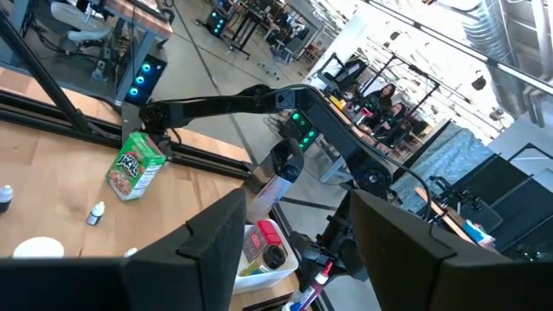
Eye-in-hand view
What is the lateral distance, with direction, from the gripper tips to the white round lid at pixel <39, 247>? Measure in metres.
left by 0.278 metres
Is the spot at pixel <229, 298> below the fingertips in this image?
yes
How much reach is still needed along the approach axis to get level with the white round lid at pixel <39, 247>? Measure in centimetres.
~16.1 centimetres
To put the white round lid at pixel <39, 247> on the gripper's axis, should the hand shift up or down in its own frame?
down
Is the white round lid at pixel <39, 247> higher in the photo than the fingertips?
no
